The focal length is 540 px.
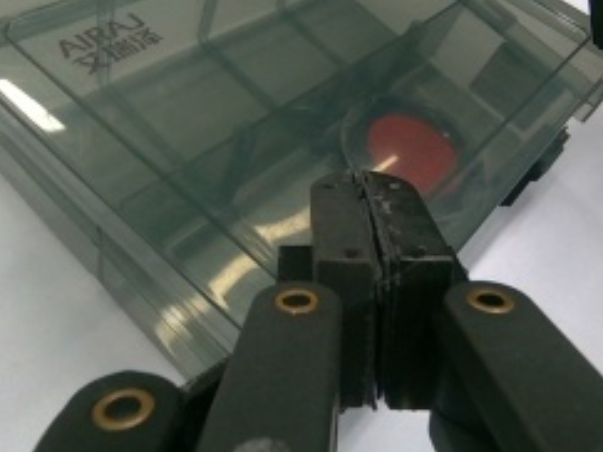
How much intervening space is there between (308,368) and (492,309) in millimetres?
27

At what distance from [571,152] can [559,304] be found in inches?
3.61

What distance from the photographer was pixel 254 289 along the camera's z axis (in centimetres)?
17.2

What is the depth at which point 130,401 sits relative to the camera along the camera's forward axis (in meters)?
0.060

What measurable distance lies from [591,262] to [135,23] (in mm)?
205

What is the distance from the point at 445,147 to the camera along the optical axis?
0.730 ft

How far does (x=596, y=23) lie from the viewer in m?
0.185

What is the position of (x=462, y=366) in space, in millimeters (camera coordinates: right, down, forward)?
(20, 17, 67)

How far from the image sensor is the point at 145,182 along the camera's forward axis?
0.587ft

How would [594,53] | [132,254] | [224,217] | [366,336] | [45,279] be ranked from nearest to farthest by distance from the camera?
1. [366,336]
2. [132,254]
3. [45,279]
4. [224,217]
5. [594,53]

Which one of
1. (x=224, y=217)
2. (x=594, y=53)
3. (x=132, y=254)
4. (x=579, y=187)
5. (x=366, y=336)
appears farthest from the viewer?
(x=579, y=187)

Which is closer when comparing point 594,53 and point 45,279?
point 45,279

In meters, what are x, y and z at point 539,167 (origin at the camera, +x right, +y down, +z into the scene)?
(0.092, -0.022, 0.206)

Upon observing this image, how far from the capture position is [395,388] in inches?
3.34

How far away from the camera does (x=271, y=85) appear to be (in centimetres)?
22.1

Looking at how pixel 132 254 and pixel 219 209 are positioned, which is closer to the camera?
pixel 132 254

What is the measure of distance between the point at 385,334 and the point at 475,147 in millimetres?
167

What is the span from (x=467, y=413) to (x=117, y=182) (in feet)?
0.453

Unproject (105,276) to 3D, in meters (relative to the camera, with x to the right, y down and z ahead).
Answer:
(-0.055, 0.014, 0.151)

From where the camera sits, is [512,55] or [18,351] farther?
[512,55]

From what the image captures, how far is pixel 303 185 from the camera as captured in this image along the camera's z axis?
7.87 inches

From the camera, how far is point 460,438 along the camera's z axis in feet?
0.243

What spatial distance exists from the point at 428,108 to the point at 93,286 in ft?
0.521
